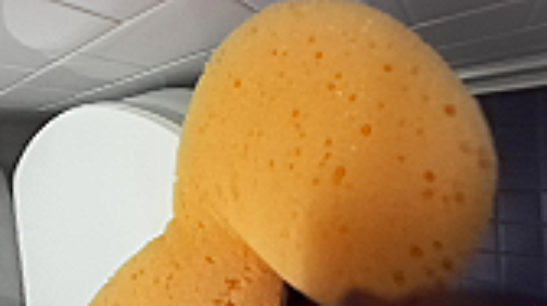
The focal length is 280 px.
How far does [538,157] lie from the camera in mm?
430

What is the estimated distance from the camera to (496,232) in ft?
1.513

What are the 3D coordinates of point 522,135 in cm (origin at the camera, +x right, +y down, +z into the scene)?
(40.0, -3.2, 43.9)

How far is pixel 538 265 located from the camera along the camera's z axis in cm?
43.6

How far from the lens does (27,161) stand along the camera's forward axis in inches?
13.30

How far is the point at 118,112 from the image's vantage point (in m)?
0.276

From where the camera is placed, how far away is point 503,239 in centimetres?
45.8

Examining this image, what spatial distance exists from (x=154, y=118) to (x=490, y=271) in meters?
0.568

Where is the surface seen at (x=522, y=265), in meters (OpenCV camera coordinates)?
(0.407, 0.174, 0.446)

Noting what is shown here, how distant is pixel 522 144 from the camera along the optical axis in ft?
1.442

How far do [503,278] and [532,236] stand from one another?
83 millimetres

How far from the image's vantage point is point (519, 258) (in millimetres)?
448

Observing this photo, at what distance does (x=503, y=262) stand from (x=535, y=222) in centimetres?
8.0

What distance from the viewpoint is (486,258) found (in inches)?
18.53

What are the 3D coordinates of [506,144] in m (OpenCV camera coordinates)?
(0.385, -0.017, 0.451)
